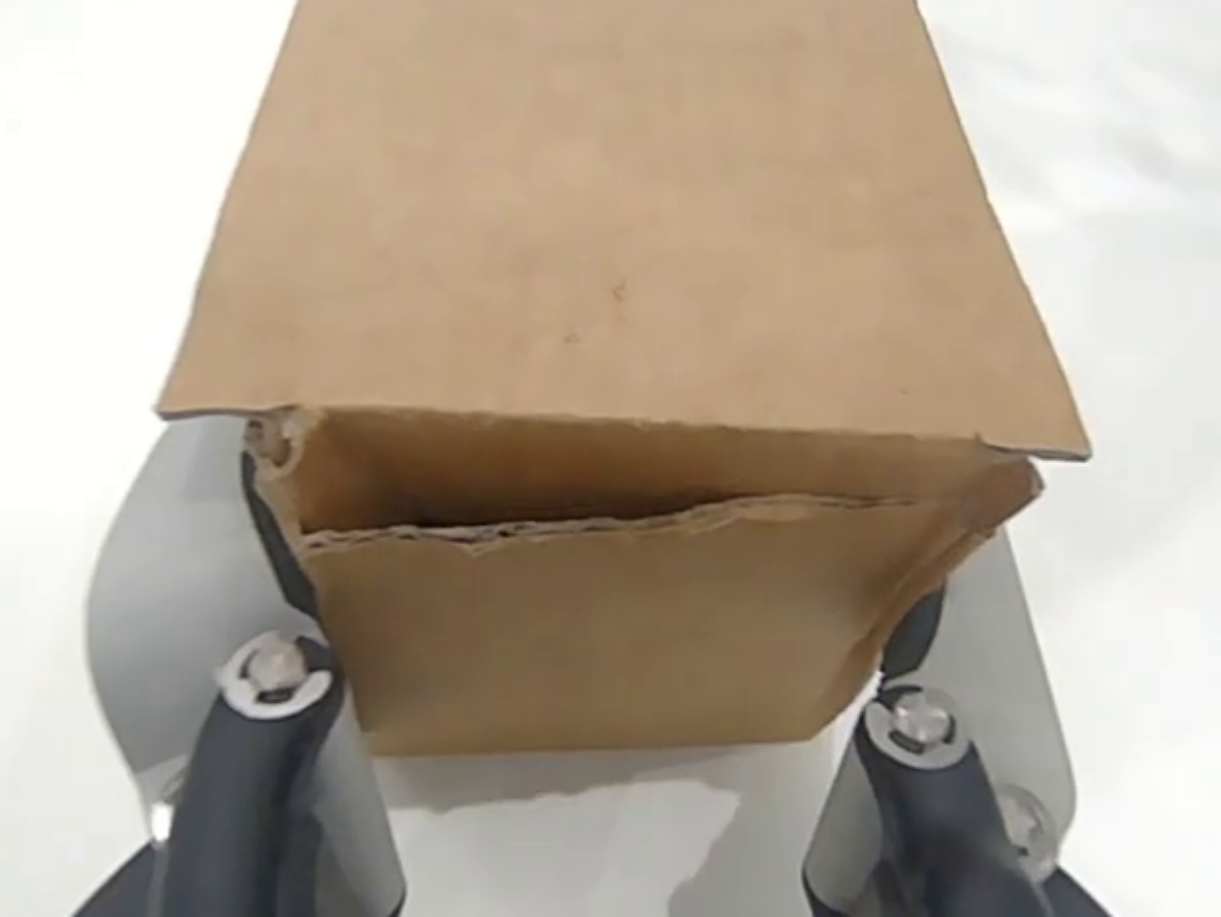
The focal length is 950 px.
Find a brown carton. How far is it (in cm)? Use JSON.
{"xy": [617, 319], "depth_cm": 9.4}
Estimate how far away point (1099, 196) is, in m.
0.252
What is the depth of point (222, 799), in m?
0.076
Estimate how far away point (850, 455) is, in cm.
9.1
